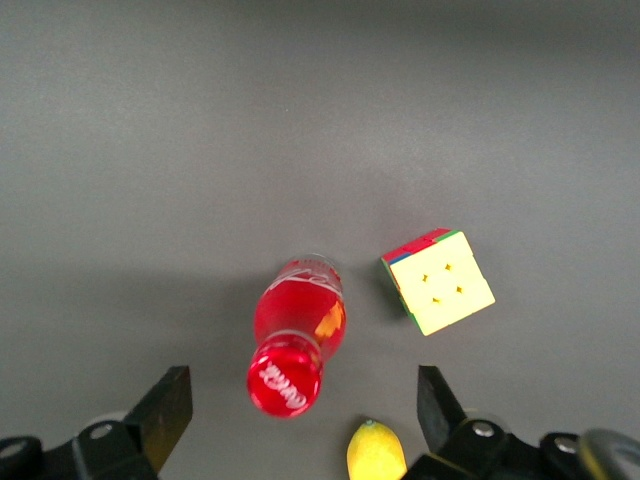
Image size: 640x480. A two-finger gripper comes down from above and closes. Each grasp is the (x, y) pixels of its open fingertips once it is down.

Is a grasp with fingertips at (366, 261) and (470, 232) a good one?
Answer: Yes

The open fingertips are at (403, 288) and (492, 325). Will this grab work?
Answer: No

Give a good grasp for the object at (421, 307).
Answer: [[384, 298], [476, 254]]

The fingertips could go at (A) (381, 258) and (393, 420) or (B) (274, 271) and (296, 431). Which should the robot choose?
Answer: B

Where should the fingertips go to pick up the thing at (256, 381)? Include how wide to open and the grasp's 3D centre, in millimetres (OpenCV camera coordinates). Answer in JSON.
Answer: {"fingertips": [[238, 328], [350, 353]], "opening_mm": 50, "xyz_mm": [-13, 44, 169]}

